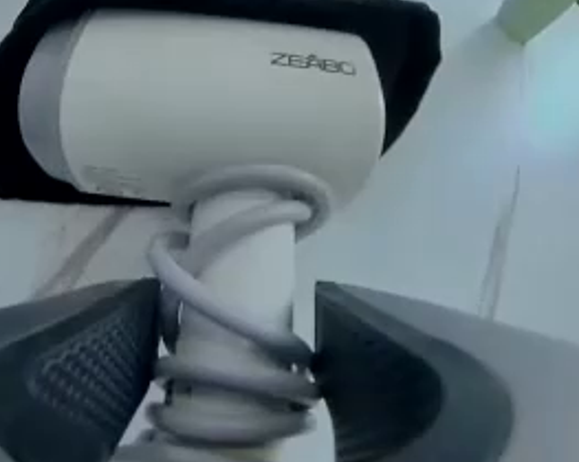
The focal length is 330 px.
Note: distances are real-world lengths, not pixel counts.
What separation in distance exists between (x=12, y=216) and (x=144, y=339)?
0.096 m

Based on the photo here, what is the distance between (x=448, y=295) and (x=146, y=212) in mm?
150

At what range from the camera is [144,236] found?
0.459ft

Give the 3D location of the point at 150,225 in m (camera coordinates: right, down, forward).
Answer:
(-0.061, 0.000, 0.142)

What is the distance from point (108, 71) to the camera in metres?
0.091

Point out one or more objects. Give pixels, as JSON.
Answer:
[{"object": "dryer", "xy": [205, 106]}]

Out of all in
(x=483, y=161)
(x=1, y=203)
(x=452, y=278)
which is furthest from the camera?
(x=483, y=161)

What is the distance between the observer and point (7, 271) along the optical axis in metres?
0.120

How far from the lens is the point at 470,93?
21.7 centimetres

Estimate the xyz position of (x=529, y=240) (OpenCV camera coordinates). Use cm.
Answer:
(14.6, 1.4, 19.2)

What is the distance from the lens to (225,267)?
0.316 feet

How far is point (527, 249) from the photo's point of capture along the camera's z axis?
0.190m

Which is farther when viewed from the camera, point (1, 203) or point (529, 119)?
point (529, 119)

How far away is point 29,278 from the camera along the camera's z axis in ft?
0.402

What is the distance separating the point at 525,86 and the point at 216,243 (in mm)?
287

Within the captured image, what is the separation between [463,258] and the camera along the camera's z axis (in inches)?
6.97

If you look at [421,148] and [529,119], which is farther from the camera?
[529,119]
